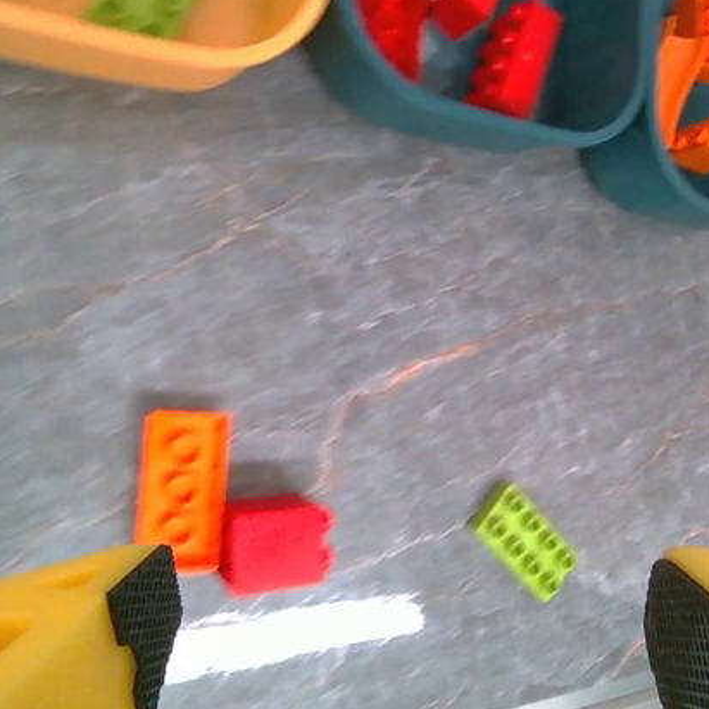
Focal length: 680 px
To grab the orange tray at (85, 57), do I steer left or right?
Left

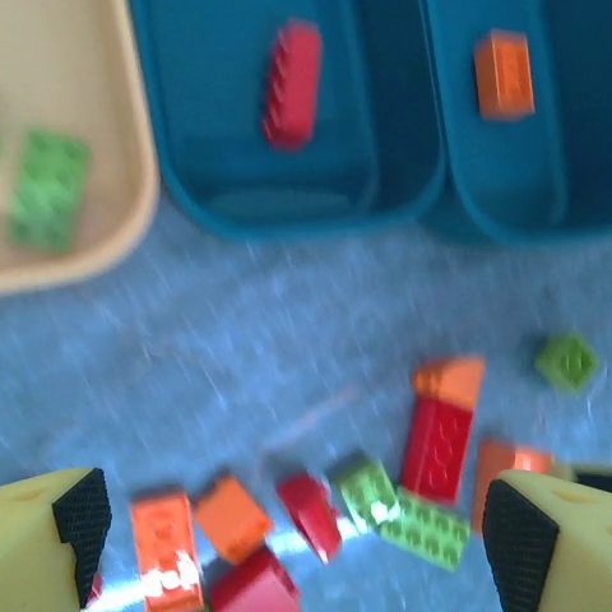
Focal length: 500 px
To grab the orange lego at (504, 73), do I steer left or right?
Right

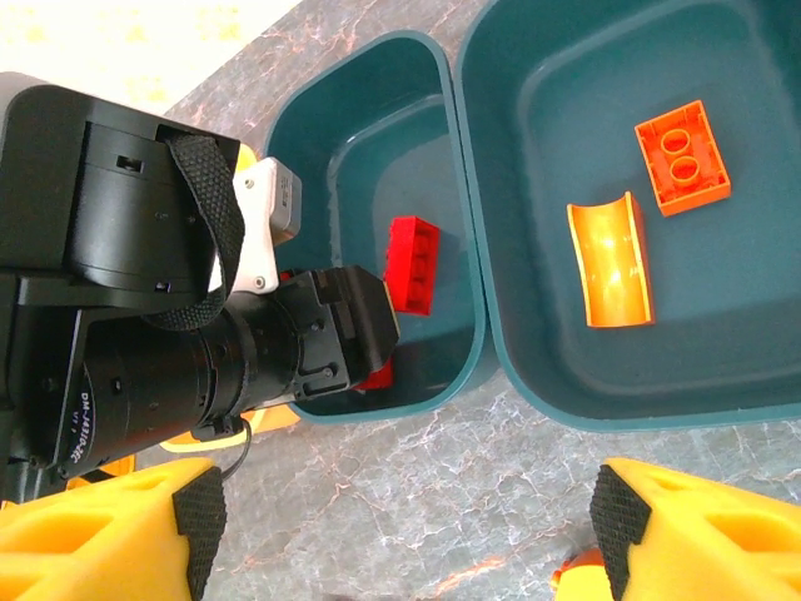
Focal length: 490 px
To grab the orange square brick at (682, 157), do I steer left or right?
Right

